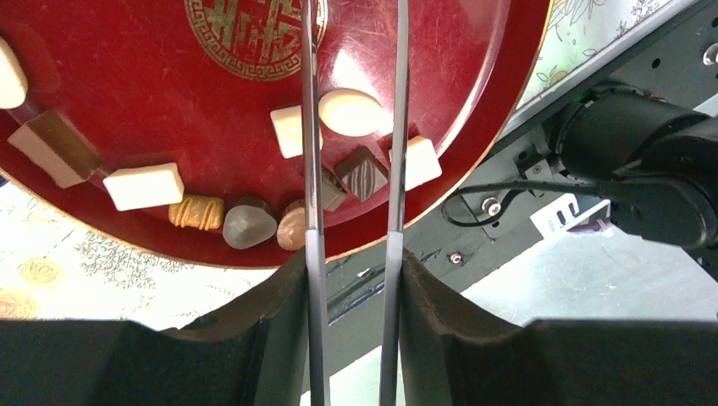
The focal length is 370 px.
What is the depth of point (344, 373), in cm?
35.1
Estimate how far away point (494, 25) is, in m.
0.211
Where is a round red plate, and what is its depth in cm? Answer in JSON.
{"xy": [168, 74], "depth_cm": 19.2}
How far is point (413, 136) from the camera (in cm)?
23.7
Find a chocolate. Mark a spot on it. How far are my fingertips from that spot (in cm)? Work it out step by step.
Where the fingertips would meet: pixel (355, 253), depth ≈ 14.9 cm
Chocolate: pixel (46, 139), depth ≈ 18.0 cm
Forward = object depth − fingertip depth = 18.0 − 14.9 = 3.1 cm
Right of the fingertips ≈ -15.5 cm
Down from the fingertips ≈ -5.3 cm
Distance = √(forward² + right² + down²) = √(3.1² + (-15.5)² + (-5.3)²) = 16.7 cm
